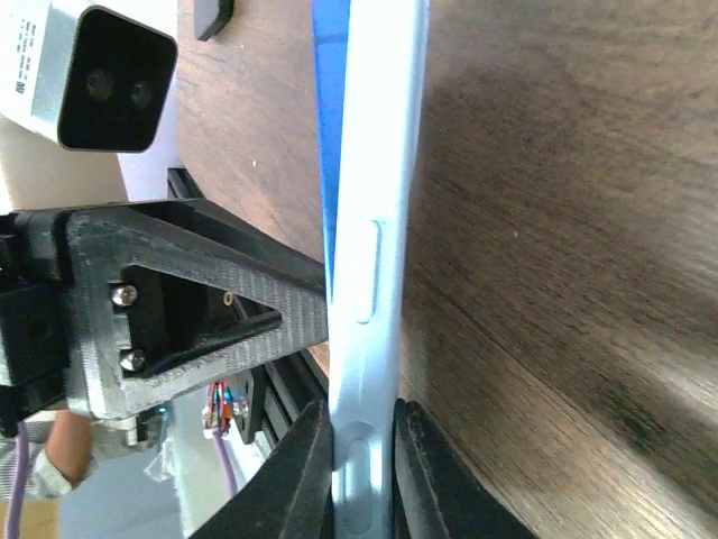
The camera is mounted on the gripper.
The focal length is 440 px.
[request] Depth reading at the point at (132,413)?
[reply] 14 centimetres
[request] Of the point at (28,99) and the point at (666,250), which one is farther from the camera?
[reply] the point at (28,99)
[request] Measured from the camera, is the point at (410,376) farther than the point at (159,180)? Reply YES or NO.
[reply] NO
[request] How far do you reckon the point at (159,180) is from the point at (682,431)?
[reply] 63 centimetres
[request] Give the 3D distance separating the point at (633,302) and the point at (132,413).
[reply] 14 centimetres
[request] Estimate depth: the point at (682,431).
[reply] 8 centimetres
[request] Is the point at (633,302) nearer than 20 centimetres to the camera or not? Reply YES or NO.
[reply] YES
